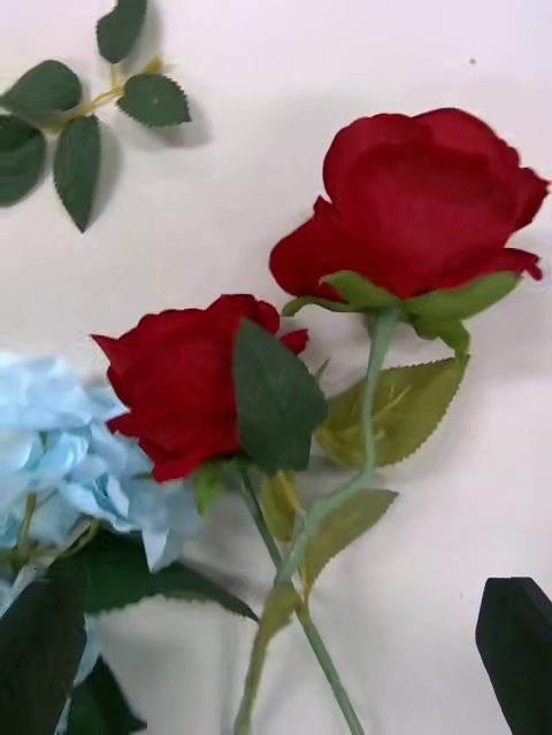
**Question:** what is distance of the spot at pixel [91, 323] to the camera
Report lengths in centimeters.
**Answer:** Roughly 24.5 cm from the viewpoint.

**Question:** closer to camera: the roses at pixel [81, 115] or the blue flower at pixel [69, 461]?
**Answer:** That's the blue flower.

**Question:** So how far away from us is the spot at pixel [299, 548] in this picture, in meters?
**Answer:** 0.175 m.

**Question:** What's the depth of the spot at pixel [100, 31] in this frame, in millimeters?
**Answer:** That's 232 mm.

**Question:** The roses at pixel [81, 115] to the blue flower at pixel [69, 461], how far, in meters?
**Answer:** 0.186 m or so.

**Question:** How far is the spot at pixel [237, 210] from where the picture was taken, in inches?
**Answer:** 8.8 in.

